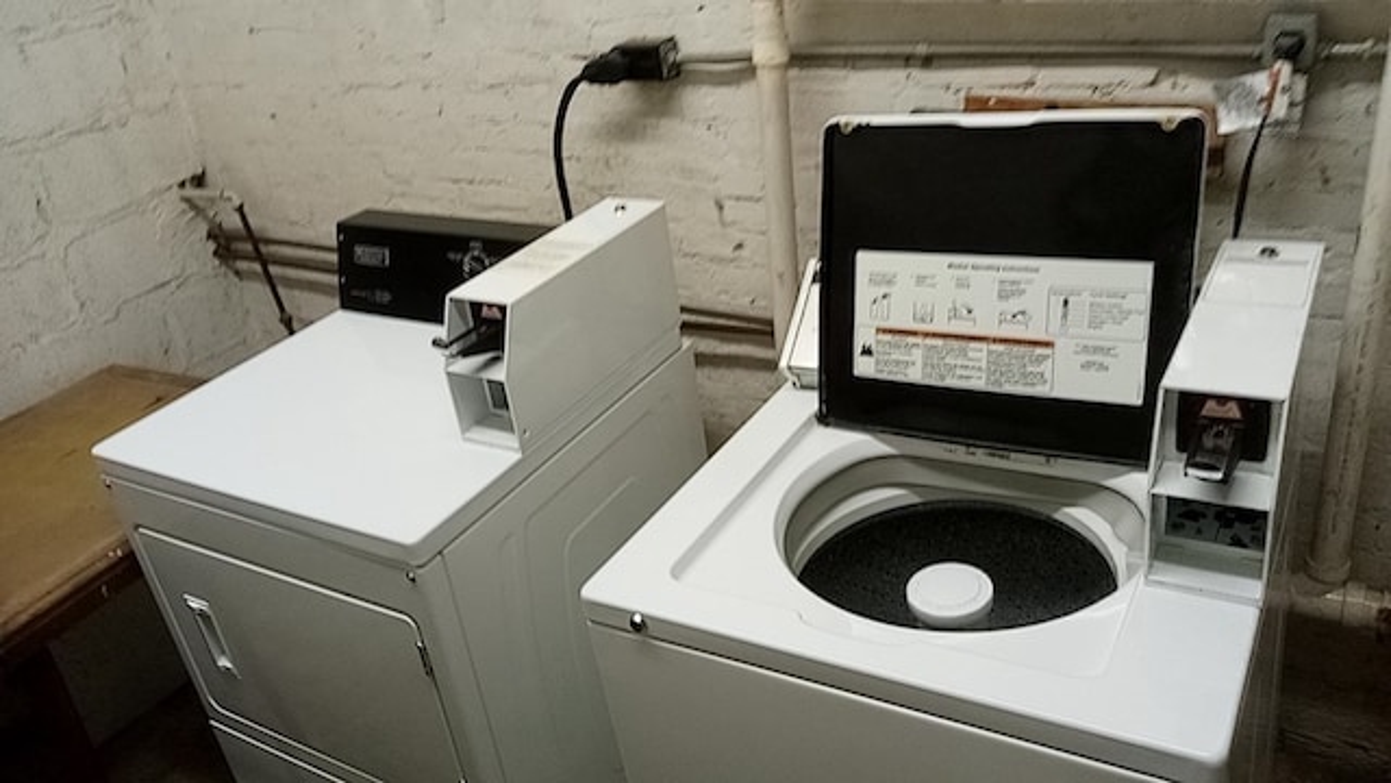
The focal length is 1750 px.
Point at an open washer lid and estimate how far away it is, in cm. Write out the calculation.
Pixel: (1009, 275)
Edge pixels: (822, 318), (1196, 231)
Size in pixels = √((1196 - 822)² + (318 - 231)²) = 384 px
True size ≈ 50.2 cm
Distance from the camera = focal length · true size / size in pixels = 1750 · 50.2 / 384 = 228.8 cm
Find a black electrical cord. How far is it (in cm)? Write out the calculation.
Pixel: (596, 77)
Edge pixels: (561, 212), (611, 48)
Size in pixels = √((611 - 561)² + (212 - 48)²) = 171 px
True size ≈ 26.6 cm
Distance from the camera = focal length · true size / size in pixels = 1750 · 26.6 / 171 = 272.2 cm
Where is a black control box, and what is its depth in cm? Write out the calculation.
Pixel: (418, 259)
Edge pixels: (340, 275), (550, 227)
Size in pixels = √((550 - 340)² + (275 - 227)²) = 215 px
True size ≈ 35.5 cm
Distance from the camera = focal length · true size / size in pixels = 1750 · 35.5 / 215 = 289.0 cm
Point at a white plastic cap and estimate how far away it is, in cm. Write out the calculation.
Pixel: (950, 594)
Edge pixels: (909, 599), (994, 592)
Size in pixels = √((994 - 909)² + (599 - 592)²) = 85 px
True size ≈ 10.6 cm
Distance from the camera = focal length · true size / size in pixels = 1750 · 10.6 / 85 = 218.2 cm
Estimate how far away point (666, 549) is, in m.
2.221
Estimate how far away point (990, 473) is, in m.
2.376
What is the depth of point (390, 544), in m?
2.299
